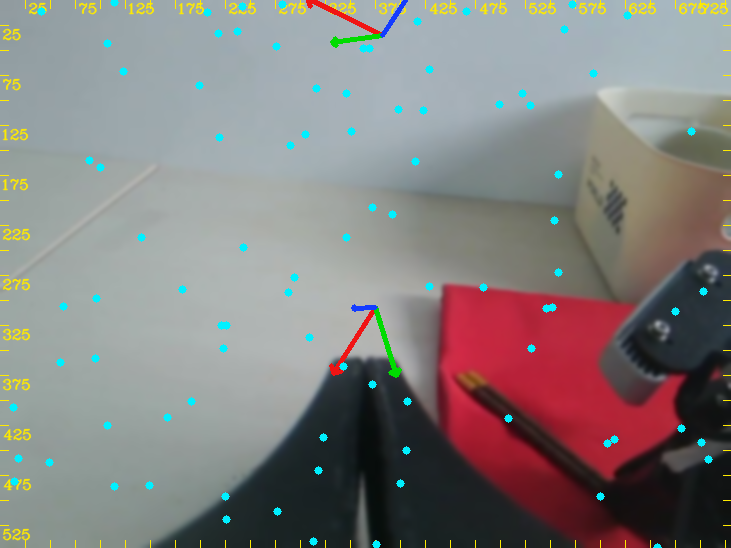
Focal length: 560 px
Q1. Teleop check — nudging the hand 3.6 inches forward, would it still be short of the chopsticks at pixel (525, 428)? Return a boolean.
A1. True

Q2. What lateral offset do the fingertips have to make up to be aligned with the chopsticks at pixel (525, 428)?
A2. Right 3.9 inches.

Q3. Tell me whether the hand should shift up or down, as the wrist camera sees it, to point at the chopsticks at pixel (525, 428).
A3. Down.

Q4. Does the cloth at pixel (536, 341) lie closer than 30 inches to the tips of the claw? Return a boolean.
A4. True

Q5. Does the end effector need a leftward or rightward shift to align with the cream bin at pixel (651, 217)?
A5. Right.

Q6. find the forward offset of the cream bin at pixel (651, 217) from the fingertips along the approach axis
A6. 12.5 inches.

